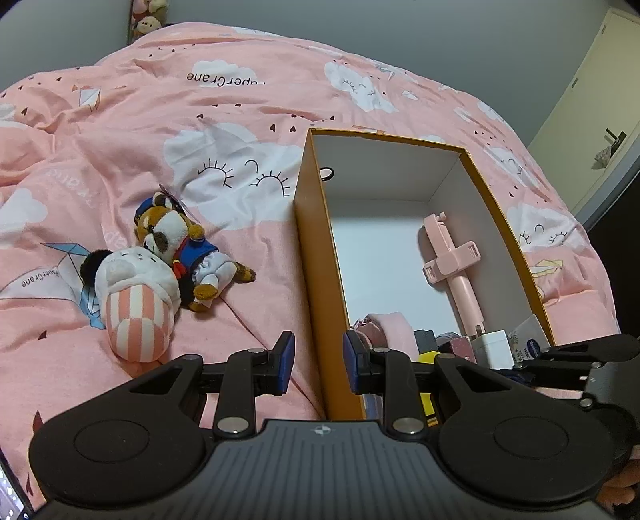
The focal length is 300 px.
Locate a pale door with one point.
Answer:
(579, 119)

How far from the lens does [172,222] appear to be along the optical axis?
0.841 feet

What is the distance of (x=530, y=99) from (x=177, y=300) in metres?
2.75

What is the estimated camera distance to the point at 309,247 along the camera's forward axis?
0.977 feet

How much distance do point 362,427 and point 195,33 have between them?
1180mm

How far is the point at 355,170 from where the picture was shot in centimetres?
36.1

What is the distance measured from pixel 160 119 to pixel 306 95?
325mm

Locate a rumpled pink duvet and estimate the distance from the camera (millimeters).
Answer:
[239, 100], 474 millimeters

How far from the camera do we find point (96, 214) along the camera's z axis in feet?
0.84

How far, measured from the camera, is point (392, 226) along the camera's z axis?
395mm

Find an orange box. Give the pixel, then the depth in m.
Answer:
(315,260), 0.273 m

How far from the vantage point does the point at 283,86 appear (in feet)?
1.82

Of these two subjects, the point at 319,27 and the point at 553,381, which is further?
the point at 319,27

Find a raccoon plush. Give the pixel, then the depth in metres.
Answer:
(180,239), 0.261 metres

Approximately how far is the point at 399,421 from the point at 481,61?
2458 millimetres

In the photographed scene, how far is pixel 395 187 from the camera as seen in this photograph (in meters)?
0.40

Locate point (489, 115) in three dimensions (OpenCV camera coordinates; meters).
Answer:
(0.762, -0.680, 1.062)

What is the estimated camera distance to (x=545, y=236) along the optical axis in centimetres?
46.0

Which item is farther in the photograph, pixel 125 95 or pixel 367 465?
pixel 125 95

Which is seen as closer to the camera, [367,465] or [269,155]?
[367,465]

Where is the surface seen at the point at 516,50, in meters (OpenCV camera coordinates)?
(1.463, -1.615, 1.417)
